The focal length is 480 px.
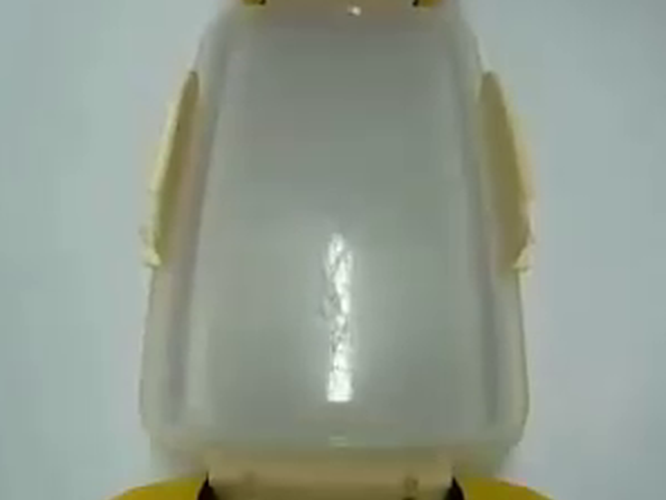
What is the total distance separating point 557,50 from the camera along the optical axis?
18.1 centimetres

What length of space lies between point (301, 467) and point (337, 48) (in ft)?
0.491

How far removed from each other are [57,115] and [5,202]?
44mm

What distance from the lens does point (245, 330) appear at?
0.135 meters

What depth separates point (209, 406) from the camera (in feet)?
0.417

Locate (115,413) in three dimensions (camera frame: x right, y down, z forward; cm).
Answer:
(-6.8, 5.0, 13.0)

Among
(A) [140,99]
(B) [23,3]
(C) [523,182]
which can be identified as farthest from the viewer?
(B) [23,3]

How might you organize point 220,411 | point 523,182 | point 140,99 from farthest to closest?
1. point 140,99
2. point 523,182
3. point 220,411

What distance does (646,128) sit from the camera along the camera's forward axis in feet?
0.539

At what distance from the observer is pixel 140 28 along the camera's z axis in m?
0.194

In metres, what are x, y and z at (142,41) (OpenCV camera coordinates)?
(-0.088, -0.095, 0.190)

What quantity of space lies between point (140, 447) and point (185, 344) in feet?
0.116

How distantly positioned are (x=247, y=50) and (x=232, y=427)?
140mm

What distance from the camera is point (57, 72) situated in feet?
0.613

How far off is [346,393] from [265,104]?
0.337 feet

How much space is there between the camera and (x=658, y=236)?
14.6cm

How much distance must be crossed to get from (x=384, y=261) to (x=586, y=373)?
2.89 inches

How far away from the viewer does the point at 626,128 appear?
16.4cm

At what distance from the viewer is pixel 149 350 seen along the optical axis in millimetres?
136

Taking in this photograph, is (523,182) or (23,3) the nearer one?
(523,182)

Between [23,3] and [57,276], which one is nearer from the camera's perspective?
[57,276]

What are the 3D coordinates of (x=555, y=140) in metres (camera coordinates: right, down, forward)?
(0.083, -0.042, 0.162)
